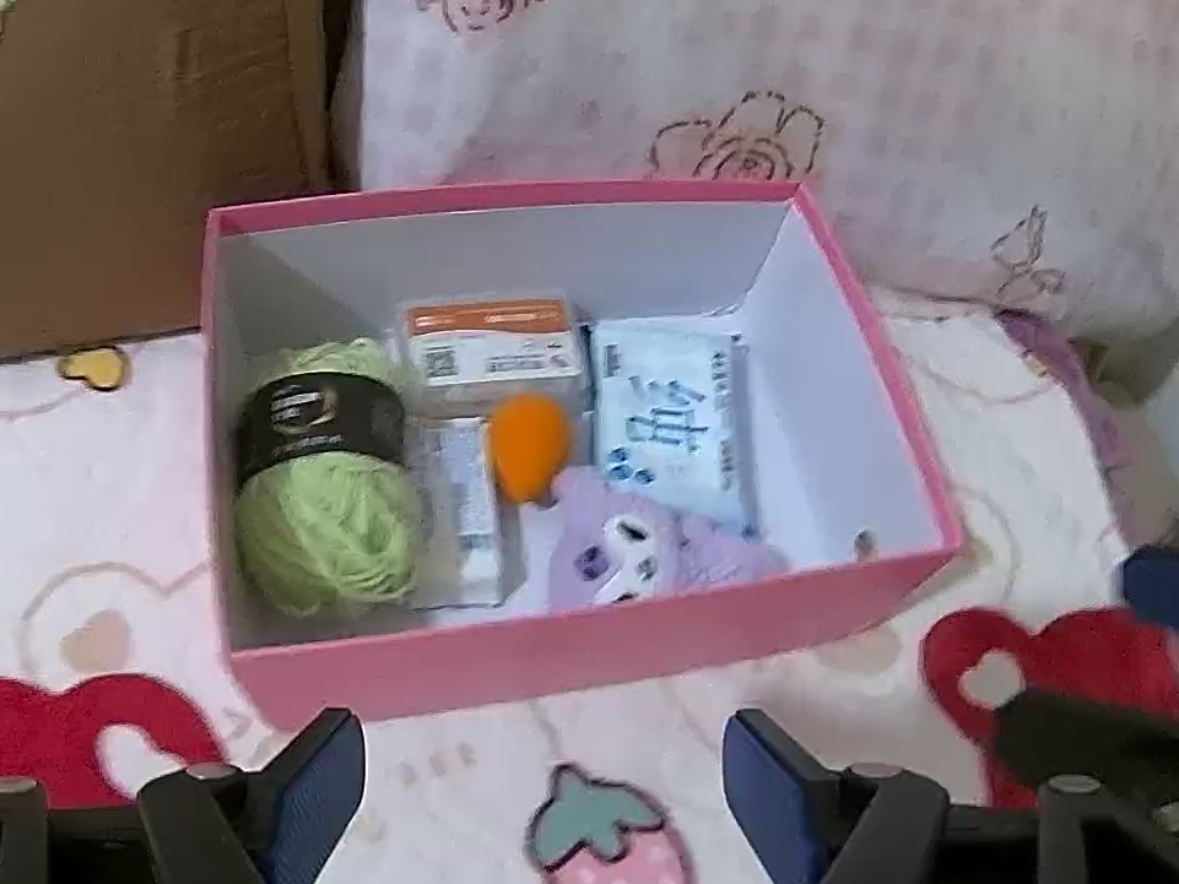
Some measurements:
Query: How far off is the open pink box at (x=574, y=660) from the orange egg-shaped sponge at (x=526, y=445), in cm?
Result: Roughly 11.2 cm.
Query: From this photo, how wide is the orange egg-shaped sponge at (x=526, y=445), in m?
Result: Roughly 0.041 m.
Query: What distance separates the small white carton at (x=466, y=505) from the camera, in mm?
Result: Roughly 429 mm.
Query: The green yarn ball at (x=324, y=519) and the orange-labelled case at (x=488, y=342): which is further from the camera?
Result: The orange-labelled case.
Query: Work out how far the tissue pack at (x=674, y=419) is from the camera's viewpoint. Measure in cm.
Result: Roughly 45.8 cm.
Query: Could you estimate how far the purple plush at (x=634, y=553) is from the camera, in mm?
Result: Roughly 414 mm.
